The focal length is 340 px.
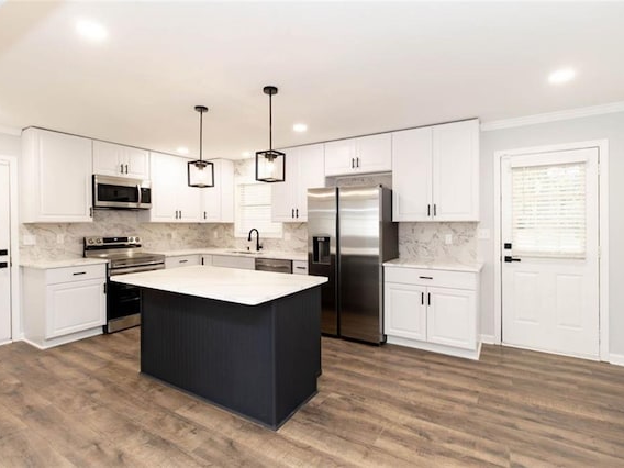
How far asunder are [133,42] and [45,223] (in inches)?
127

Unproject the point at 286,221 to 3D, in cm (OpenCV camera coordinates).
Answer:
(-37, -18, 491)

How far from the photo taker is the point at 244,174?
18.7ft

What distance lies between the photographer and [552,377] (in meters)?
3.01

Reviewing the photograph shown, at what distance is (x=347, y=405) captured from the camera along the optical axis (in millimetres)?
2540

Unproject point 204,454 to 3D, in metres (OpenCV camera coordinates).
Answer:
(-0.63, 1.29, 2.02)

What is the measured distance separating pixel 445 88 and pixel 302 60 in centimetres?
126

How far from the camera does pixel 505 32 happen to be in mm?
2033

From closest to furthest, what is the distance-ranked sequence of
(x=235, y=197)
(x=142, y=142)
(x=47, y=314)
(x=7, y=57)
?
(x=7, y=57)
(x=47, y=314)
(x=142, y=142)
(x=235, y=197)

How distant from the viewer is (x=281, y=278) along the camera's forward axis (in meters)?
2.75

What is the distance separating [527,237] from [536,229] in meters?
0.12

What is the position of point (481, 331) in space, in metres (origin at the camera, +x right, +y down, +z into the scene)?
(1.93, 1.10, 3.91)

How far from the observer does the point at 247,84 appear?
107 inches

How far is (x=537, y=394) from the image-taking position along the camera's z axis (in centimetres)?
270

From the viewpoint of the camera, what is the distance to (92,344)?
389 centimetres

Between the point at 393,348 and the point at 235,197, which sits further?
the point at 235,197

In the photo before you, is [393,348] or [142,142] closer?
[393,348]

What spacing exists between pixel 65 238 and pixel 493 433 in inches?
197

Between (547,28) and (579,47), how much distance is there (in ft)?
1.38

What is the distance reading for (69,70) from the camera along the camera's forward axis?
2492mm

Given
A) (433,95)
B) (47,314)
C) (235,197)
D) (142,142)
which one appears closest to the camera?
(433,95)

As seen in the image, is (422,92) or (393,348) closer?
(422,92)

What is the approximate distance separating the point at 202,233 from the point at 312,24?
16.2 feet
